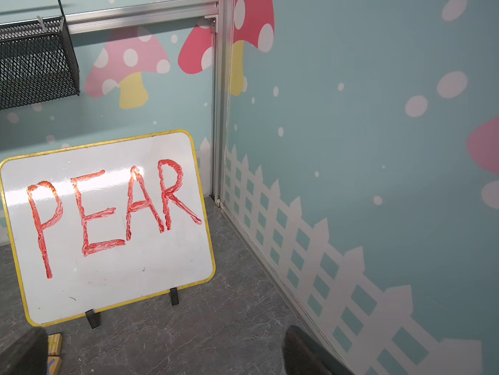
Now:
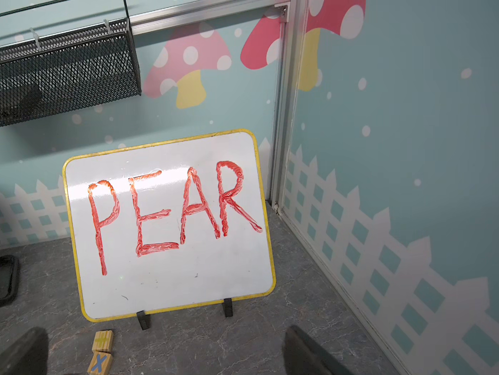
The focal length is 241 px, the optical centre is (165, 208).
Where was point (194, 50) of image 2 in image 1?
[134, 53]
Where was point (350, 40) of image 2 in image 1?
[267, 52]
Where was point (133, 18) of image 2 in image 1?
[69, 17]
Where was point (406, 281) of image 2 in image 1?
[314, 256]
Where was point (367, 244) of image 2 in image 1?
[287, 229]
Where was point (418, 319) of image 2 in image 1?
[324, 286]
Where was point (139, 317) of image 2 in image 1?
[88, 316]
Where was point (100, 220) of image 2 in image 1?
[43, 222]
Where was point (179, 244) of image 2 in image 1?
[125, 241]
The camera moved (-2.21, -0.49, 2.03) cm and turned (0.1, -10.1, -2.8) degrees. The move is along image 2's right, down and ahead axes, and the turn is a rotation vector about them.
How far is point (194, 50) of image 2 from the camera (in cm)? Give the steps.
Same point in image 1: (134, 53)
Lens distortion: small, but non-square pixels can throw off triangulation
Depth by eye ≈ 52.4 cm
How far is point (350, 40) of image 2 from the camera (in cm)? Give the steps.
Same point in image 1: (267, 52)
Lens distortion: small, but non-square pixels can throw off triangulation
Depth by eye ≈ 37.5 cm
